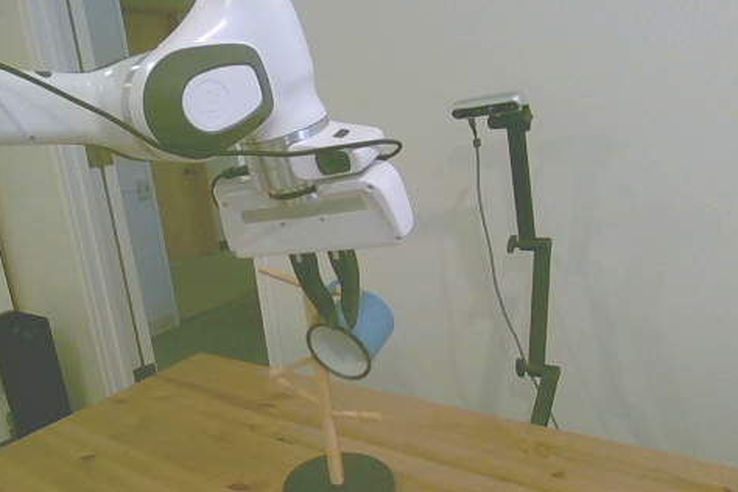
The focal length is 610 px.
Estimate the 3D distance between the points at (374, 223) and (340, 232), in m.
0.038
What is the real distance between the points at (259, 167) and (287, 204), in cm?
5.6
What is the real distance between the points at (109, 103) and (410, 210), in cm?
28.8
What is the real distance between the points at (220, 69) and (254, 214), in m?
0.180
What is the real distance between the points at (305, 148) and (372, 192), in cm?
7.1
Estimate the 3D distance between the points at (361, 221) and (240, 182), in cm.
13.9
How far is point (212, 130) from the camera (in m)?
0.482
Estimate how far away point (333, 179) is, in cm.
55.2
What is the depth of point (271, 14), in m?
0.506
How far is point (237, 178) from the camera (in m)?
0.628
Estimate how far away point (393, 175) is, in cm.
55.8
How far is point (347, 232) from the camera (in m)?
0.586
